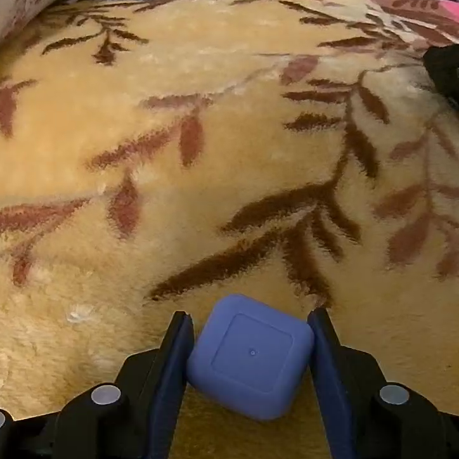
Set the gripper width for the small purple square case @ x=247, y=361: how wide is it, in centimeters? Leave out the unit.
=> 2.9
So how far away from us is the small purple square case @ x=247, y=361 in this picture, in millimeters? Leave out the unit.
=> 97
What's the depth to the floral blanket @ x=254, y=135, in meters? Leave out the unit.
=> 0.218
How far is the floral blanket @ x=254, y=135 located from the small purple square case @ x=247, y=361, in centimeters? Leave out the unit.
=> 14.9
